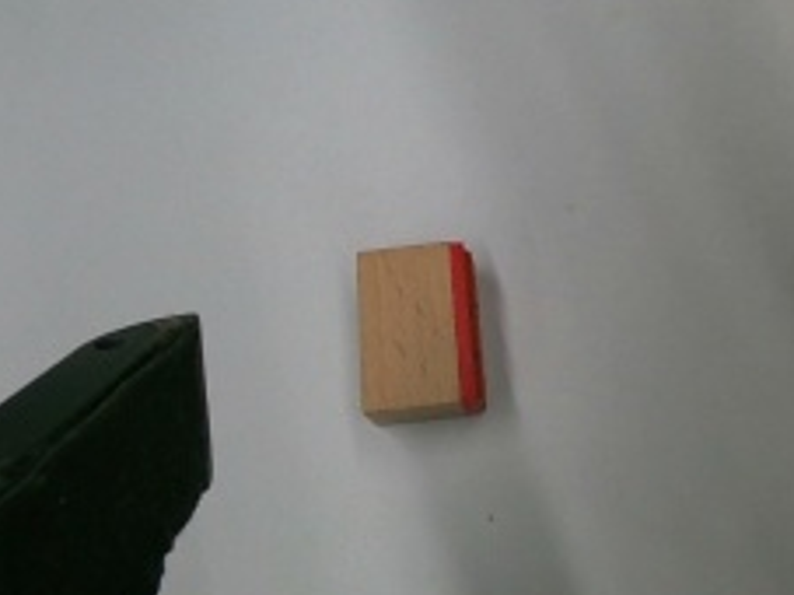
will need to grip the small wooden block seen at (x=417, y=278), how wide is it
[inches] A gripper closing on the small wooden block seen at (x=417, y=278) needs an opening of about 0.9 in.
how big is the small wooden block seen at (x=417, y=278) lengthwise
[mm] The longest side of the small wooden block seen at (x=417, y=278) is approximately 37 mm.
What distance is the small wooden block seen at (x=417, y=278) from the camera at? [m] From where the picture was taken, the small wooden block seen at (x=417, y=278) is about 0.162 m away.
